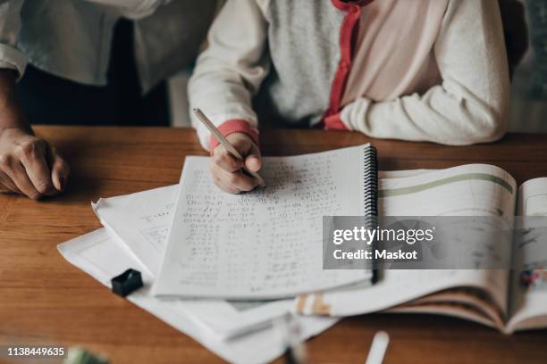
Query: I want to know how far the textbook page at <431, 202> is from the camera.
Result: Roughly 870 mm
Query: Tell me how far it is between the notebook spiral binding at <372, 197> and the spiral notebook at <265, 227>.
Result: Roughly 116 mm
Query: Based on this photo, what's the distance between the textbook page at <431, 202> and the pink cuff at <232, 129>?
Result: Roughly 253 mm
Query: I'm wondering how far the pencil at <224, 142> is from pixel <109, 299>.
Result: Roughly 213 mm
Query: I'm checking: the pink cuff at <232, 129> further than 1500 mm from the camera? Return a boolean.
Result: False
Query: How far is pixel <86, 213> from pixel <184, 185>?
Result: Roughly 111 mm
